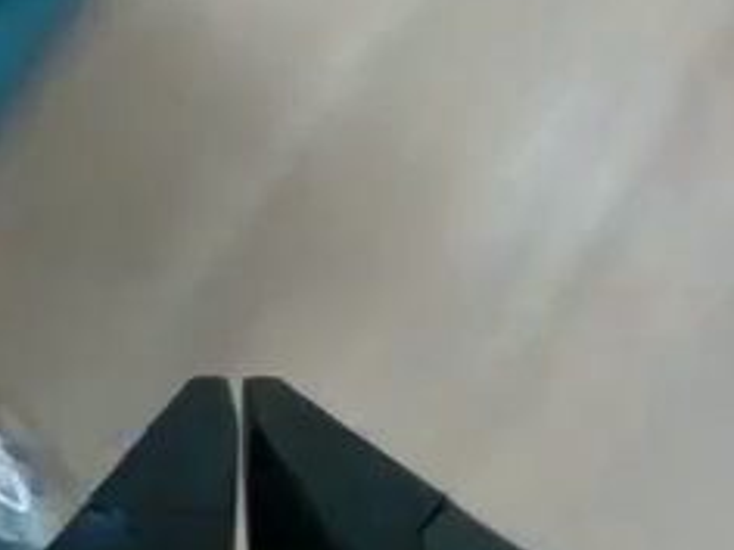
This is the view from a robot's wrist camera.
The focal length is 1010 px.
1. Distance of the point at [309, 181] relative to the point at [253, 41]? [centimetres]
~3.6cm
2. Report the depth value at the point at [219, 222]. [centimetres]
~22.7cm
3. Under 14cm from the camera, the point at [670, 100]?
no
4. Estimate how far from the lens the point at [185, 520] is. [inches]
~2.8in
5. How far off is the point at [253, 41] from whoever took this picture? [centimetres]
~23.3cm
